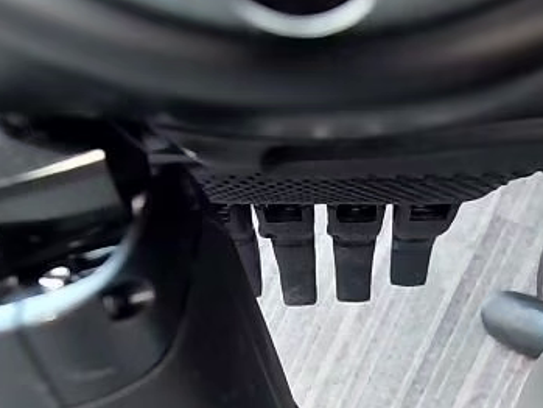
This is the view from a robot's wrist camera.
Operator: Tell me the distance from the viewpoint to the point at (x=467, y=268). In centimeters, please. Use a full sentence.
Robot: In camera coordinates, the point at (x=467, y=268) has a depth of 57.1 centimeters.
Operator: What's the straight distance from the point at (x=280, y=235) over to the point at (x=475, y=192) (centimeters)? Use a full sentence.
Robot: The straight-line distance between the point at (x=280, y=235) and the point at (x=475, y=192) is 7.4 centimeters.
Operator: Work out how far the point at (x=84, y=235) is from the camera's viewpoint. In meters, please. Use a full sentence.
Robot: The estimated depth of the point at (x=84, y=235) from the camera is 0.064 meters.
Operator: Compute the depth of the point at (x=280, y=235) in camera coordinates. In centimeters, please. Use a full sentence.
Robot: The point at (x=280, y=235) lies at roughly 14.9 centimeters from the camera.
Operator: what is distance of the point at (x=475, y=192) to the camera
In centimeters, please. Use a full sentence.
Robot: Relative to the camera, the point at (x=475, y=192) sits at a depth of 8.6 centimeters.
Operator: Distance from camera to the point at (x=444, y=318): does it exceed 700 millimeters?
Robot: No
